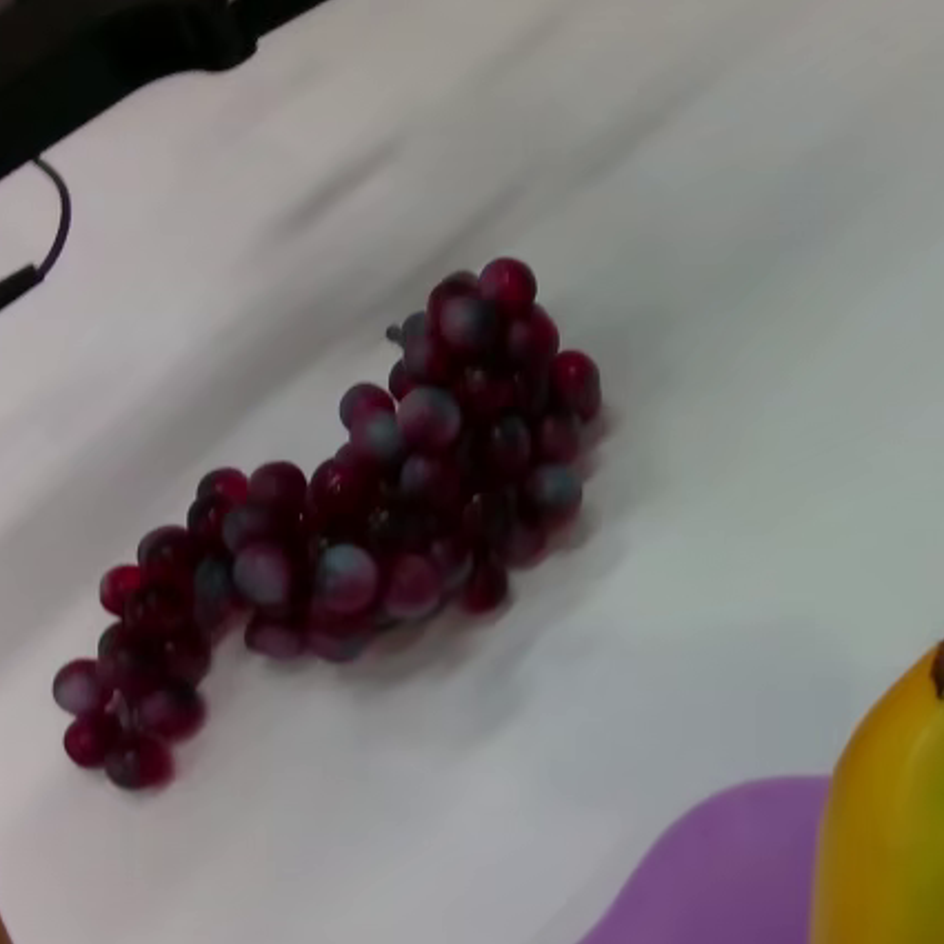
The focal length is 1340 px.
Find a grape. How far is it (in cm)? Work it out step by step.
Position in the image: (347, 525)
Edges: (78, 765), (580, 354)
Apparent size = sqrt((580 - 78)**2 + (765 - 354)**2) = 649 px
Actual size ~ 20.9 cm
Depth = focal length * actual size / apparent size = 1340 * 20.9 / 649 = 43.2 cm
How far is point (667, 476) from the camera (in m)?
0.45
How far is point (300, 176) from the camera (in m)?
0.62
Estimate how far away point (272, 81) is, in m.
0.67
